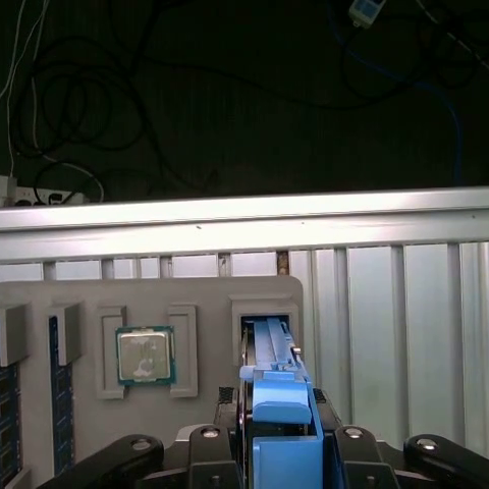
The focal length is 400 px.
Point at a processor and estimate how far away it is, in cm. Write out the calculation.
Location: (146, 355)
Edge pixels: (144, 327), (146, 384)
Size in the image = √((146 - 144)² + (384 - 327)²) = 57 px
Physical size ≈ 3.7 cm
Depth = focal length · physical size / size in the image = 400 · 3.7 / 57 = 26.0 cm
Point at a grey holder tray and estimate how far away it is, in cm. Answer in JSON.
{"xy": [201, 295], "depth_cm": 26.8}
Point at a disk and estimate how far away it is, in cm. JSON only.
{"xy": [272, 347], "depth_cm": 18.6}
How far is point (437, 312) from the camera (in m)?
0.281
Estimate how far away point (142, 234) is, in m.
0.275
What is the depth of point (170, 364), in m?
0.257
